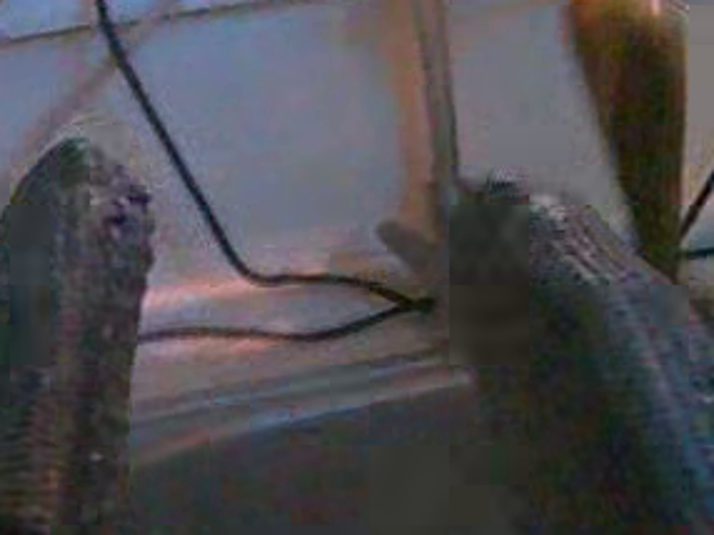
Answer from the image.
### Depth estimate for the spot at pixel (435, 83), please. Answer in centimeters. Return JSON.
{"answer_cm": 52.4}

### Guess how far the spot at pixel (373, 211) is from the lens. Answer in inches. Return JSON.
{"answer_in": 22.8}

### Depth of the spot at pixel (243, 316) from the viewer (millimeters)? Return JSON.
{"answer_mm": 567}

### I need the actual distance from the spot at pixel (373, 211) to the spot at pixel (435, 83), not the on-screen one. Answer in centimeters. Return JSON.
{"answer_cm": 8.9}

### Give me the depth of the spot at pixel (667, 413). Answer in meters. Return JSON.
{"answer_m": 0.070}

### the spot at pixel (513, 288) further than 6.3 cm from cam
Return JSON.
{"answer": true}

